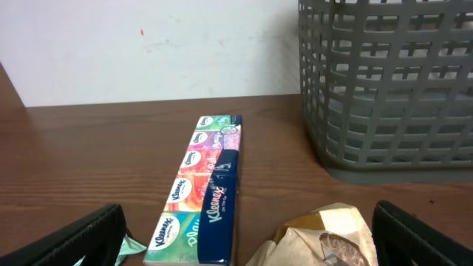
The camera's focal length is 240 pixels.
what's the in-plane offset to the beige snack bag located at (321, 236) from the tool tip's line
Answer: Right: 71 mm; down: 97 mm.
how far is the Kleenex tissue pack located at (203, 193) away from the gripper tips
Answer: 172 mm.
What advance is still needed to bring the fingertips level with the beige snack bag located at (321, 236)?
Answer: 74 mm.
